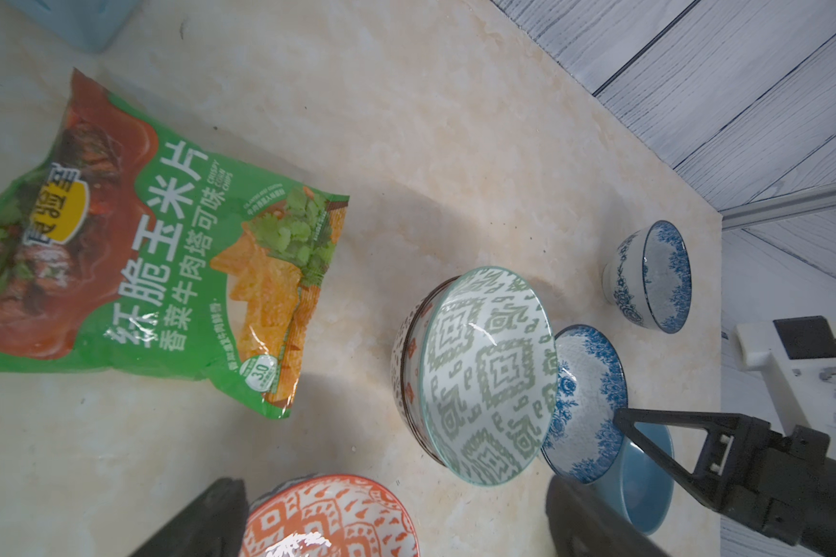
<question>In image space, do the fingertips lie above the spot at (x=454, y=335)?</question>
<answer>No</answer>
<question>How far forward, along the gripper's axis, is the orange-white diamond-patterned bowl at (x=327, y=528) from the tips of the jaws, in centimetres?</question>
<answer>5.9 cm</answer>
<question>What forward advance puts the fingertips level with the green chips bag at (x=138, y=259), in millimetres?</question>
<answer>69 mm</answer>
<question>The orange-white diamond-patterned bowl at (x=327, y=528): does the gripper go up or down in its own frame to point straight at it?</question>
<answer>Down</answer>
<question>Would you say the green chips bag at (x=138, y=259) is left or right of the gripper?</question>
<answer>Left</answer>
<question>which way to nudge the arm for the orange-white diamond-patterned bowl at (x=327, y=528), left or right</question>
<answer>Left</answer>
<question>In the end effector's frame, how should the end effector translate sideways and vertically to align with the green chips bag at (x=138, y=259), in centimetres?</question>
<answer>10.5 cm to the left, 4.1 cm up</answer>
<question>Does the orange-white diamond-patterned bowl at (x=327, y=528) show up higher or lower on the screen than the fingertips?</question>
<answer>Lower</answer>
